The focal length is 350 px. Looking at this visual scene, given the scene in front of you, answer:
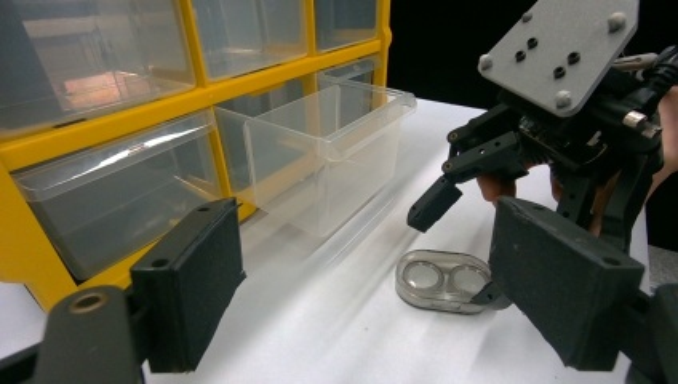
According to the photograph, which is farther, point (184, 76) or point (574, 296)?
point (184, 76)

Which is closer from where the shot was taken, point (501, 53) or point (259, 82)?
point (501, 53)

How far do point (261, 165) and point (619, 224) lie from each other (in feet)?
0.703

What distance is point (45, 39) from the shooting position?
171 millimetres

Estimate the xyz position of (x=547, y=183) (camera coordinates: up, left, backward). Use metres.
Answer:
(0.010, -0.218, -0.361)

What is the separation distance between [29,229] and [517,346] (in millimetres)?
272

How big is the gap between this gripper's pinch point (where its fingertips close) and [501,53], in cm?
12.3

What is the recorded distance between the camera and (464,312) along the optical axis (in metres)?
0.225

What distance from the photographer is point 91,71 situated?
190mm

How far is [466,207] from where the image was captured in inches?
12.91

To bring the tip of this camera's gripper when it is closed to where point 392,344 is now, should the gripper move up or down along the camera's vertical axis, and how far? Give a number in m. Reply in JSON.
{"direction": "down", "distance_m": 0.083}

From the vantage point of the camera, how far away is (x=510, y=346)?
0.205 meters

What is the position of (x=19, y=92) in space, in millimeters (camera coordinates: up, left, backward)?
(49, 156, -168)

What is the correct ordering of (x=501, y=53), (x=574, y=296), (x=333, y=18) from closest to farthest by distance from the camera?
1. (x=574, y=296)
2. (x=501, y=53)
3. (x=333, y=18)

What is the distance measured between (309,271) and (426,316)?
0.088 meters

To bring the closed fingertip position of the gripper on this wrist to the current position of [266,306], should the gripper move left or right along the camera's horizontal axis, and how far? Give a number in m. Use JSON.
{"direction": "left", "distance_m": 0.058}

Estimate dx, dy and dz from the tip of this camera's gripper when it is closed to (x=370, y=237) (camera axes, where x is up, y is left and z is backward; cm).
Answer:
(-3.0, -1.6, -17.7)

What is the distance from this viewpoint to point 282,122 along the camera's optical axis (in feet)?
1.002

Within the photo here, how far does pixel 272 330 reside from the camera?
0.705 ft

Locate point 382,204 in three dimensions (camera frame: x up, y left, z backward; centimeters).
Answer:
(-1.1, -4.2, -33.3)

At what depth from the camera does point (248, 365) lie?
195 millimetres

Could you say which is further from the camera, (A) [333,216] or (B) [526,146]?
(A) [333,216]

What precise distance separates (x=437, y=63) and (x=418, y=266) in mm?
745

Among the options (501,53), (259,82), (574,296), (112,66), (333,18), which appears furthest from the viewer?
(333,18)

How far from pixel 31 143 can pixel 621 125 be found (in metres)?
0.280

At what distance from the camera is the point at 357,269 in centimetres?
25.9

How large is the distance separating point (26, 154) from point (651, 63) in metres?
0.295
